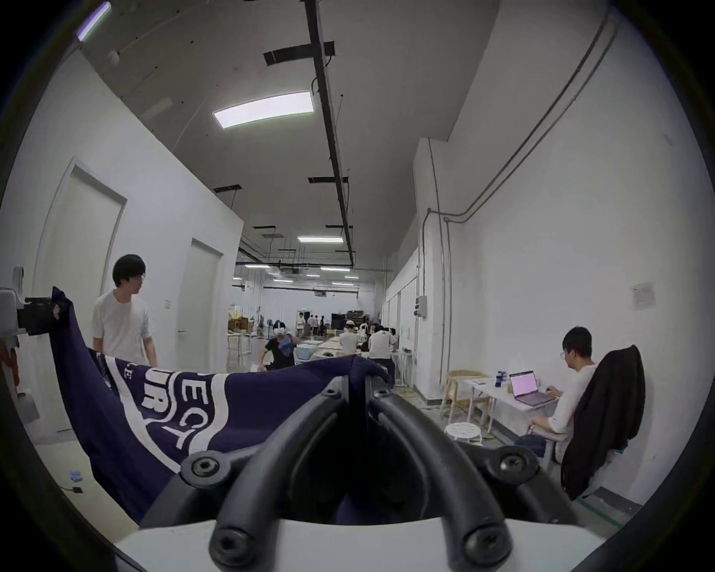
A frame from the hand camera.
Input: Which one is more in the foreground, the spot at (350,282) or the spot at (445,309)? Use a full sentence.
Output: The nearer to the camera, of the spot at (350,282) and the spot at (445,309), is the spot at (445,309).
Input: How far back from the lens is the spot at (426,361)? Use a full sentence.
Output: Seen from the camera, the spot at (426,361) lies at a depth of 335 centimetres.
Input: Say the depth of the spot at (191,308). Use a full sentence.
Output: From where the picture was taken, the spot at (191,308) is about 244 centimetres away.
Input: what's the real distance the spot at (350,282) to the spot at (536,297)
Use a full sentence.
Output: The spot at (536,297) lies at a distance from the spot at (350,282) of about 645 centimetres.
